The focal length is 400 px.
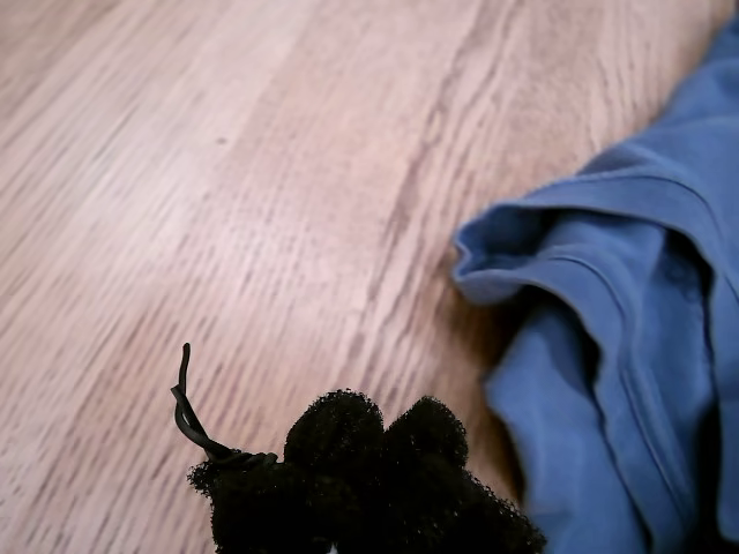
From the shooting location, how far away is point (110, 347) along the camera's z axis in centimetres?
12.9

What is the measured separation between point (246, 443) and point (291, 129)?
121 millimetres

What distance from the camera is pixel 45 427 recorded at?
11.9 cm

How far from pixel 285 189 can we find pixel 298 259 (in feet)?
0.096

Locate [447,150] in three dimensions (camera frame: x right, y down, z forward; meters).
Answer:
(0.034, -0.056, 0.181)

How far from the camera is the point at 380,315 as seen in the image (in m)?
0.152

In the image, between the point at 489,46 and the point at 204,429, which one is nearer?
the point at 204,429

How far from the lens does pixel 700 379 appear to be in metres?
0.146

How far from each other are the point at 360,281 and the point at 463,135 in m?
0.087

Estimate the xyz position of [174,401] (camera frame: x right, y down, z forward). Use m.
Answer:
(-0.063, 0.041, 0.129)

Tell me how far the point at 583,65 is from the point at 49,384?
0.277m

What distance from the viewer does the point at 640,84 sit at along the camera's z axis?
222 mm

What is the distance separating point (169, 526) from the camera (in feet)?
0.390

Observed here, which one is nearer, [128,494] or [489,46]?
[128,494]

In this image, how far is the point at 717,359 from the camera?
0.148 m

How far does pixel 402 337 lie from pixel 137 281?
0.095m

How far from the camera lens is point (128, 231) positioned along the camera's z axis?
5.54 inches

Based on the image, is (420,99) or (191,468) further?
(420,99)

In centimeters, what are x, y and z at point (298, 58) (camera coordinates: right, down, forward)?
(-3.2, -9.5, 17.7)

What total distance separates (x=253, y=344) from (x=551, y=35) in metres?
0.222

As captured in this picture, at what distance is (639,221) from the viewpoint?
0.145 meters
